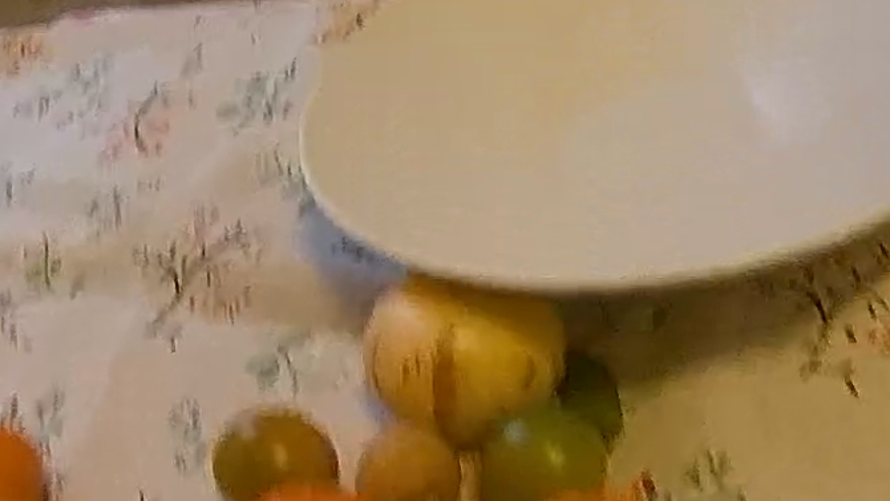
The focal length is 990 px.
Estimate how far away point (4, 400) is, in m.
0.286
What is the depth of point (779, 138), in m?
0.295
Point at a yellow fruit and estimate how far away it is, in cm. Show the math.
Position in the image: (457, 360)
Edge pixels: (365, 348), (556, 384)
Apparent size = sqrt((556 - 365)**2 + (384 - 348)**2) = 194 px
Physical size ~ 4.7 cm
Depth = focal length * physical size / apparent size = 990 * 4.7 / 194 = 24.0 cm
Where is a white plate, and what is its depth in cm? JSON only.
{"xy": [656, 97], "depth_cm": 32.5}
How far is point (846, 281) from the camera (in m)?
0.257
